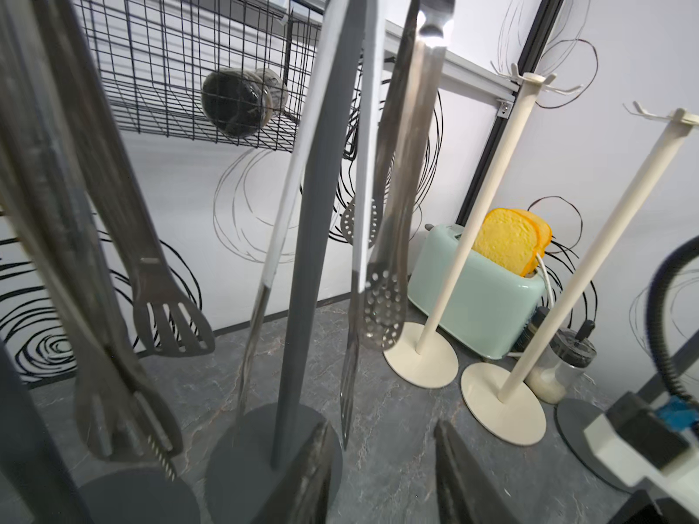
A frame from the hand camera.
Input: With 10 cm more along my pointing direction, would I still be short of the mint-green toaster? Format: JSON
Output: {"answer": true}
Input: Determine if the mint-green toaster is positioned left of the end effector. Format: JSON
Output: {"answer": false}
